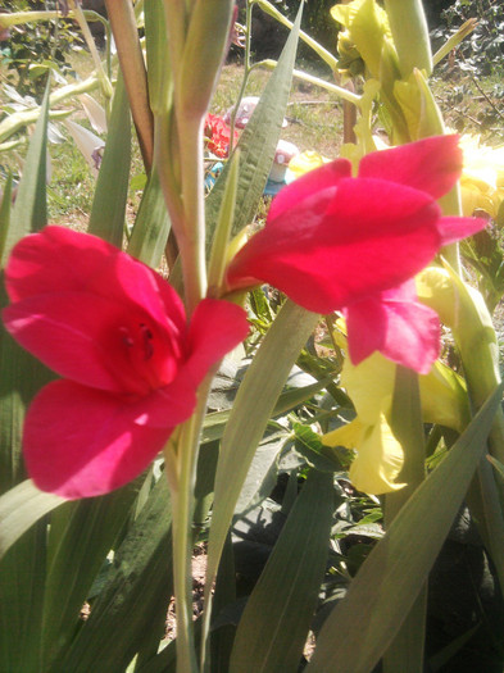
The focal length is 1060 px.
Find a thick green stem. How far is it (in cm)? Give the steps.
Location: (182, 523)
Edge pixels: (180, 672), (210, 372)
Size in pixels = √((210 - 180)² + (672 - 372)²) = 301 px
Actual size ≈ 14.4 cm
Distance from the camera = focal length × actual size / size in pixels = 1060 × 14.4 / 301 = 50.7 cm
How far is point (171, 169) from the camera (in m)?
0.477
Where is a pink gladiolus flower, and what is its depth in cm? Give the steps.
Location: (363, 246)
Edge pixels: (299, 303), (461, 151)
Size in pixels = √((461 - 299)² + (303 - 151)²) = 222 px
Actual size ≈ 9.4 cm
Distance from the camera = focal length × actual size / size in pixels = 1060 × 9.4 / 222 = 44.9 cm
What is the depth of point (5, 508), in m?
0.562
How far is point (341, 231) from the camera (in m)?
0.439
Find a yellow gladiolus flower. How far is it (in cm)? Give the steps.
Location: (377, 413)
Edge pixels: (350, 467), (444, 365)
Size in pixels = √((444 - 350)² + (467 - 365)²) = 139 px
Actual size ≈ 7.4 cm
Distance from the camera = focal length × actual size / size in pixels = 1060 × 7.4 / 139 = 56.4 cm
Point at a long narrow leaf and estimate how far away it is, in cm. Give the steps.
Location: (254, 419)
Edge pixels: (208, 617), (293, 304)
Size in pixels = √((293 - 208)² + (617 - 304)²) = 324 px
Actual size ≈ 16.9 cm
Distance from the camera = focal length × actual size / size in pixels = 1060 × 16.9 / 324 = 55.3 cm
